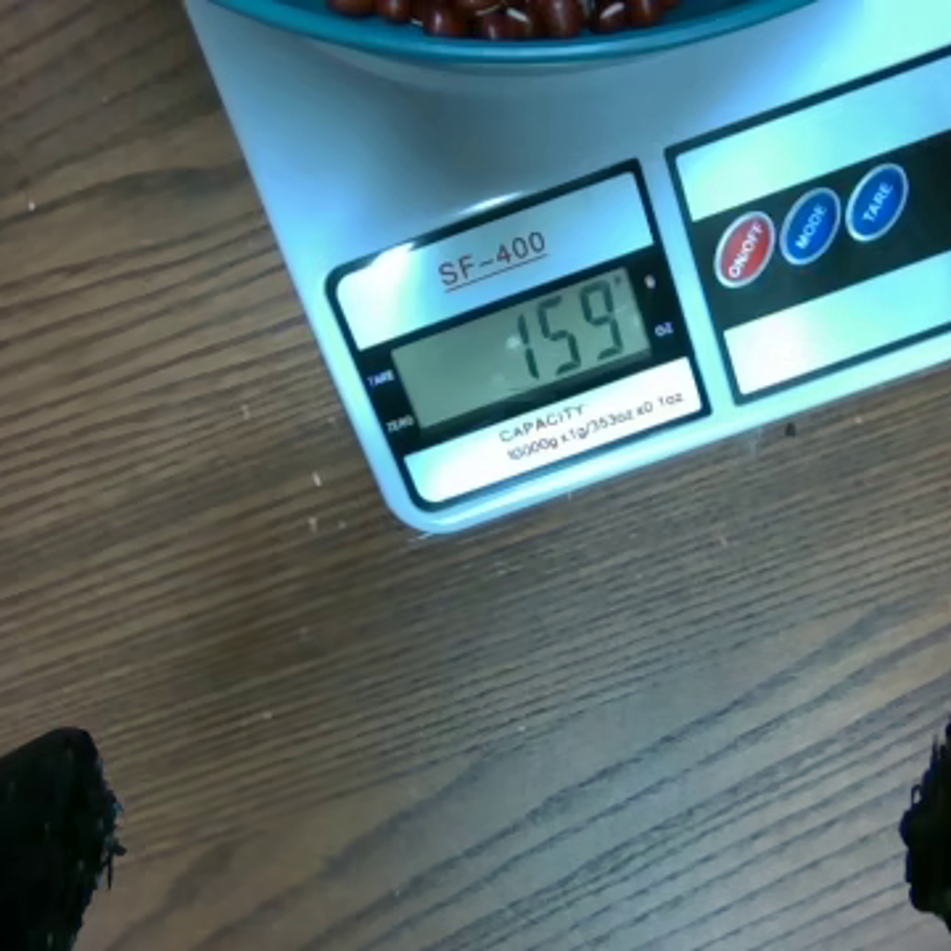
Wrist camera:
(1) the 3d offset from hand to the display at pixel [563, 334] in hand frame
Measure in cm. Reply in plain English.
Solution: Measured from the fingertips in the gripper frame, the display at pixel [563, 334] lies 0.8 cm to the right, 2.0 cm up and 10.5 cm forward.
(2) Report the depth value at the scale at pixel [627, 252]. Measure in cm. Reply in plain English.
Solution: Judging by eye, the scale is 17.7 cm from the camera.
(3) Horizontal and vertical move so the jaws point at the scale in cm? Reply in plain English.
Solution: To point right at the scale, I need to shift 2.1 cm to the right and 3.6 cm up.
